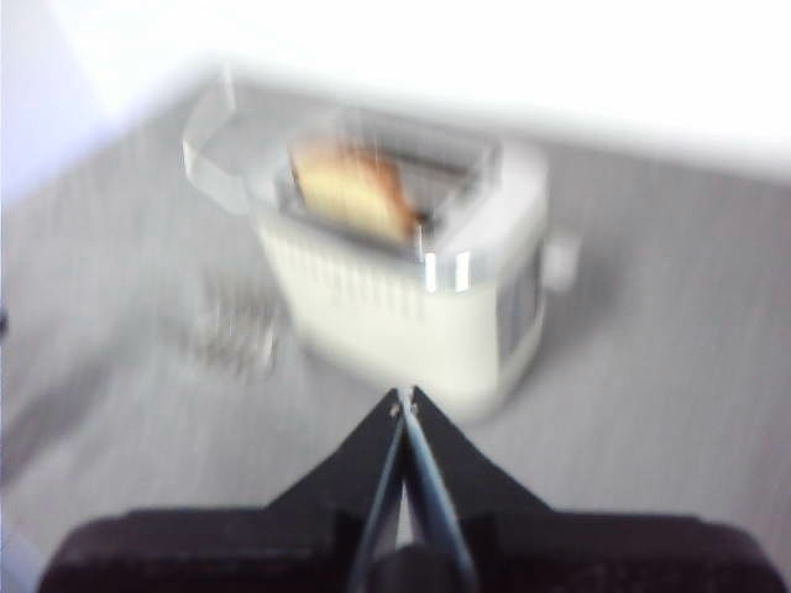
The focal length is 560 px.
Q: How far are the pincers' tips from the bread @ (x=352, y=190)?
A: 340 mm
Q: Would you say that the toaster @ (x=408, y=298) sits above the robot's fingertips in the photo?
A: yes
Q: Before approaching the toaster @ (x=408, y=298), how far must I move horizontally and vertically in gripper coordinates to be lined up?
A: right 2 mm, down 82 mm
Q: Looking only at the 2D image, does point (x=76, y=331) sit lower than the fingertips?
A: no
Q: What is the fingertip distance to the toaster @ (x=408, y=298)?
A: 296 mm
